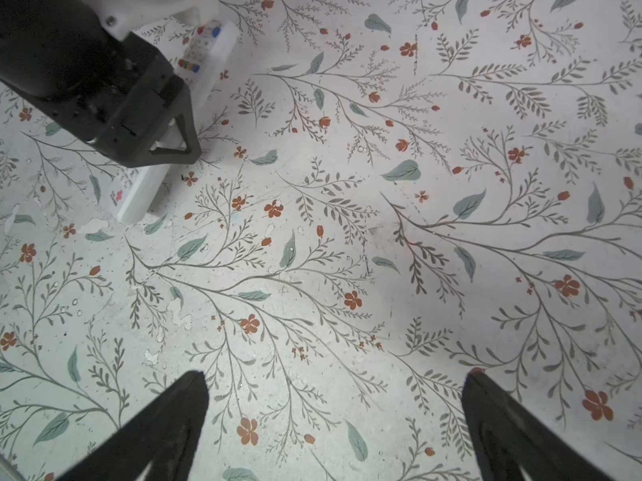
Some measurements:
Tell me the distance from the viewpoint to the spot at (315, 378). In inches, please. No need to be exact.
8 in
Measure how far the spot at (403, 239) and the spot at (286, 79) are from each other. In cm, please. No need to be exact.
20 cm
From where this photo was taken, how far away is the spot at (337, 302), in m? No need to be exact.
0.22 m
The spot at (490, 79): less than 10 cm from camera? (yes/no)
No
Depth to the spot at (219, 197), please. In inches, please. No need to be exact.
10 in
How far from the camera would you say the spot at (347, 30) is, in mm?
279 mm
